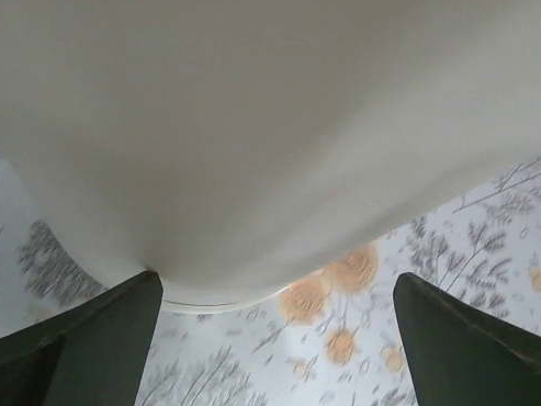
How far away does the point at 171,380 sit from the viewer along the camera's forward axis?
231 mm

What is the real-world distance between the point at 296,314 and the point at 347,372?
4.8 cm

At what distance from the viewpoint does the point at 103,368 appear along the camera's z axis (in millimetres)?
103

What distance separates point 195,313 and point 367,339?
110 millimetres

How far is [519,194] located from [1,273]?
1.170ft

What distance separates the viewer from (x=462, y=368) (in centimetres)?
9.1

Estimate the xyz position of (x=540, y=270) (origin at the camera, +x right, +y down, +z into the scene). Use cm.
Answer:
(20.8, 5.2, 31.5)

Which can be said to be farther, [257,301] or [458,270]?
[458,270]

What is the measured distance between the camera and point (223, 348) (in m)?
0.24

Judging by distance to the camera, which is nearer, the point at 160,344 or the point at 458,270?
the point at 160,344

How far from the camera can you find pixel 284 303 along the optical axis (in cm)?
25.9

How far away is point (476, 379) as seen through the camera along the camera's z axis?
3.32 inches

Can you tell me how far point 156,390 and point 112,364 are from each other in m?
0.14

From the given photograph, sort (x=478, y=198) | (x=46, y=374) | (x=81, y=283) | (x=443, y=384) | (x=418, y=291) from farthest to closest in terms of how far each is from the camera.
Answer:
(x=478, y=198) > (x=81, y=283) > (x=418, y=291) > (x=443, y=384) > (x=46, y=374)

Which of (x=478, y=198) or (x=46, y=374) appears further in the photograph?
(x=478, y=198)

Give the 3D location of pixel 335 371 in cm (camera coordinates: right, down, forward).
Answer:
(4.0, 10.4, 25.5)

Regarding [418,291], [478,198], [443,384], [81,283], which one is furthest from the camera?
[478,198]

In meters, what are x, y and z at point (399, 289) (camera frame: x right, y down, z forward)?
(0.045, 0.030, 0.144)

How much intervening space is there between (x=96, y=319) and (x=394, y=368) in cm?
21.9

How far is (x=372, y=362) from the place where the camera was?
10.34 inches

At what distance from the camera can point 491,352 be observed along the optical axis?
0.260ft

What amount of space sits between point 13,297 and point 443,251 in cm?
26.9

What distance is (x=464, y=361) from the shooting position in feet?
0.30
